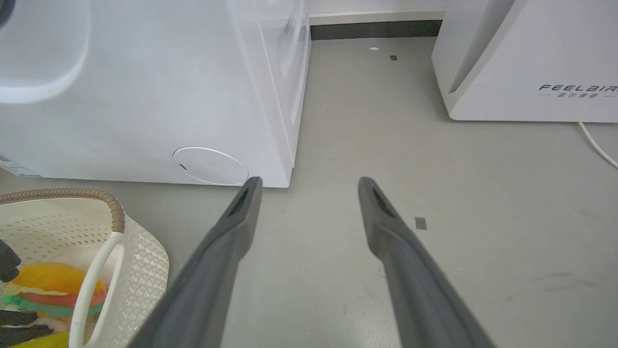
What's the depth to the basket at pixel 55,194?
29.2 cm
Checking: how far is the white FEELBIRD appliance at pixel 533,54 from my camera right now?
33.8 cm
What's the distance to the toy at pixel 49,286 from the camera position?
29.4 cm
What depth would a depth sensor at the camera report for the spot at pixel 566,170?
41.7 cm
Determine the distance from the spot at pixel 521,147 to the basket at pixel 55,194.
74.6 cm
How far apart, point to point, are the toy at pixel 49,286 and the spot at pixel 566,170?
82.0 cm
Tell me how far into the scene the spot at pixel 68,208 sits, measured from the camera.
31.8 cm
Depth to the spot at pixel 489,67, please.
36.9 cm
